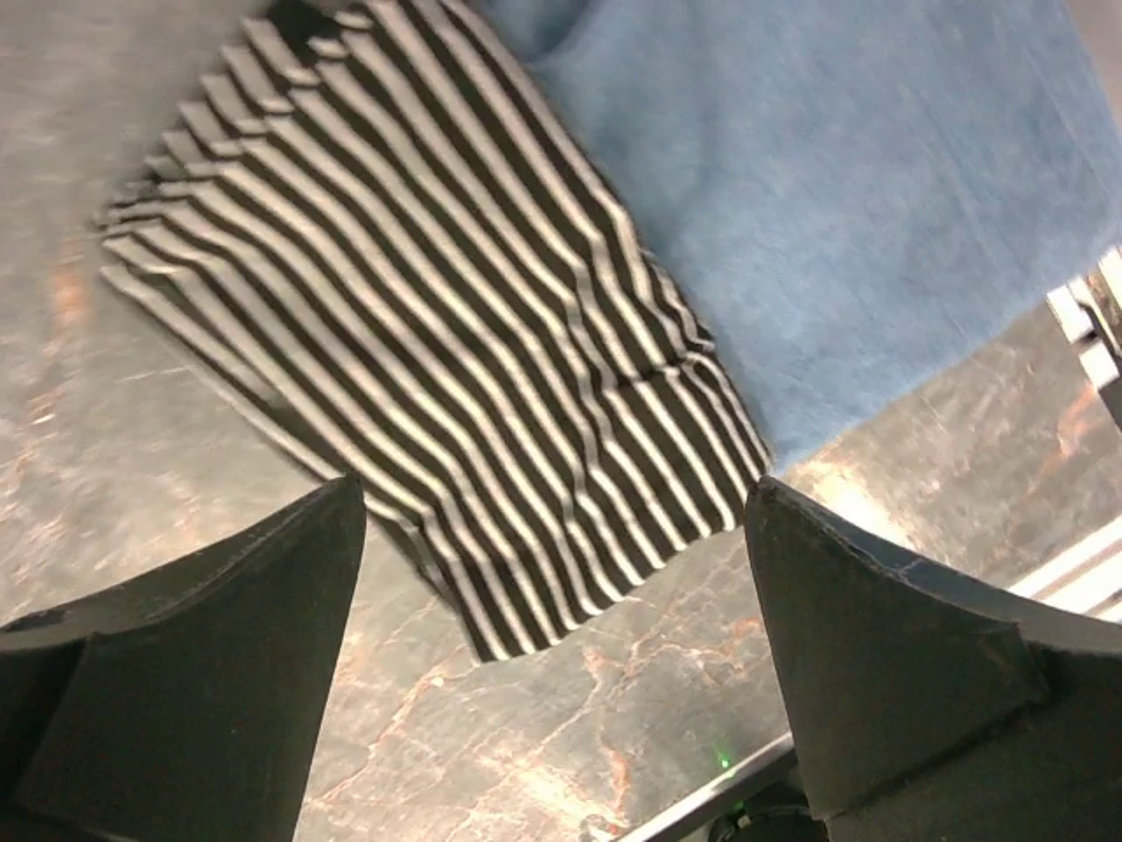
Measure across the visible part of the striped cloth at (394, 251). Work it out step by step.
Actual size ≈ 19.6 cm
Edge pixels: (214, 70), (685, 544)
Size in pixels = √((685 − 214)² + (544 − 70)²) = 668 px
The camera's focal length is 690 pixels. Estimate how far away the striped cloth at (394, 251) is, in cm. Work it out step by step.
Depth = focal length × actual size / size in pixels = 690 × 19.6 / 668 = 20.2 cm
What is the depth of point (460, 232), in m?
0.193
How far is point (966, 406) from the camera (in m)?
0.281
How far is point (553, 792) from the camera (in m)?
0.359
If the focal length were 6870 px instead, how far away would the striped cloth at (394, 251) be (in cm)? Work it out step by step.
Depth = focal length × actual size / size in pixels = 6870 × 19.6 / 668 = 201.6 cm
